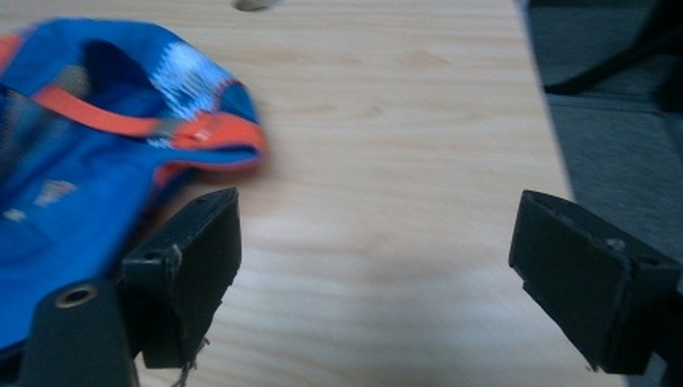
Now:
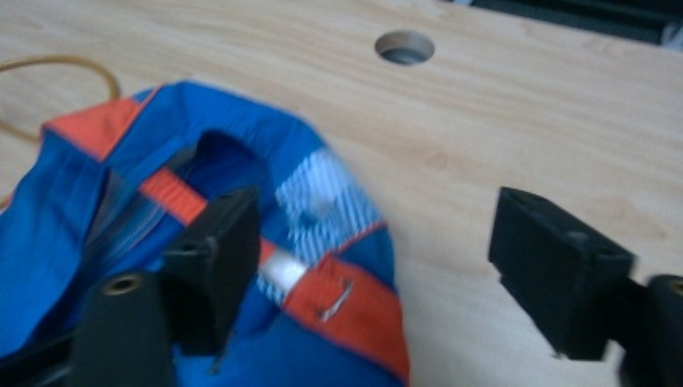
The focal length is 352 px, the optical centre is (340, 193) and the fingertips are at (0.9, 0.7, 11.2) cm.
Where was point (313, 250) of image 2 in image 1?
[192, 114]
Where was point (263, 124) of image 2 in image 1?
[129, 34]
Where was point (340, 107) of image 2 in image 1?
[207, 44]
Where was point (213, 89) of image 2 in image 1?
[85, 20]
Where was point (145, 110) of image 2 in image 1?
[29, 41]
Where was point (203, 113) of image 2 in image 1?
[78, 35]
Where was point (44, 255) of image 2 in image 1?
out of view
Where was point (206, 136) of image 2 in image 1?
[83, 50]
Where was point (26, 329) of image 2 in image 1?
out of view
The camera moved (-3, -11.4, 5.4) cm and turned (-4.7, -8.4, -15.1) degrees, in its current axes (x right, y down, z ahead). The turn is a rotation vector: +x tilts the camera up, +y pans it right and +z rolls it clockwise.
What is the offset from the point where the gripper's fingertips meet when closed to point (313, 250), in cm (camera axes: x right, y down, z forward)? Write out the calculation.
In image 1: (192, 114)
Lens distortion: small
Corrected for the turn = (192, 114) rotated by (4.7, 8.4, 15.1) degrees = (275, 59)
Shift in y = 59 − 250 = -191 px
Pixels from centre = 59 − 193 = -134 px
Depth = (focal length × move down − pixels from centre × move ahead) ÷ shift = (352 × (-11.4) − (-134) × 5.4) ÷ (-191) = (-4012.8 − (-723.6)) ÷ (-191) = -3289.2 ÷ (-191) = 17.2 cm
Right of the camera = (x − centre x) × depth ÷ focal length = (313 − 340) × 17.2 ÷ 352 = -1.3 cm
Down from the camera = (y − centre y) × depth ÷ focal length = (250 − 193) × 17.2 ÷ 352 = 2.8 cm
Offset = (right, down, depth) − fingertips = (-1.3, 2.8, 17.2) − (0.9, 0.7, 11.2) = (-2.2, 2.1, 6.0) cm
Would the fingertips close on that exact spot? no
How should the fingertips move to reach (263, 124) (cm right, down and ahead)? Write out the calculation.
In image 1: (129, 34)
Lens distortion: small
Corrected for the turn = (129, 34) rotated by (4.7, 8.4, 15.1) degrees = (236, -33)
Shift in y = -33 − 124 = -157 px
Pixels from centre = -33 − 193 = -226 px
Depth = (focal length × move down − pixels from centre × move ahead) ÷ shift = (352 × (-11.4) − (-226) × 5.4) ÷ (-157) = (-4012.8 − (-1220.4)) ÷ (-157) = -2792.4 ÷ (-157) = 17.8 cm
Right of the camera = (x − centre x) × depth ÷ focal length = (263 − 340) × 17.8 ÷ 352 = -3.9 cm
Down from the camera = (y − centre y) × depth ÷ focal length = (124 − 193) × 17.8 ÷ 352 = -3.5 cm
Offset = (right, down, depth) − fingertips = (-3.9, -3.5, 17.8) − (0.9, 0.7, 11.2) = (-4.8, -4.2, 6.6) cm
Would the fingertips close on that exact spot? no
